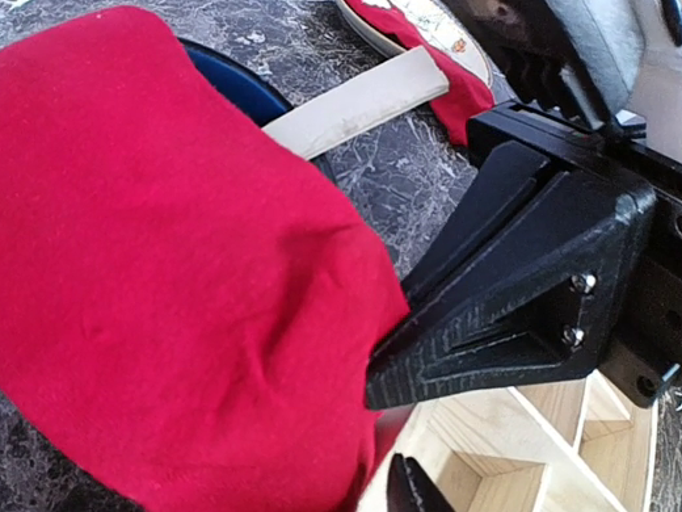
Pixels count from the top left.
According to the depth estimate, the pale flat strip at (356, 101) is eleven centimetres from the camera.
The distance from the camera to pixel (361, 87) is eleven centimetres.
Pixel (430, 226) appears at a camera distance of twenty-seven centimetres.
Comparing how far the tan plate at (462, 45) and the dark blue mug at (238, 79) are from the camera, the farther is the tan plate.
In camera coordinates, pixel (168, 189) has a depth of eight centimetres.
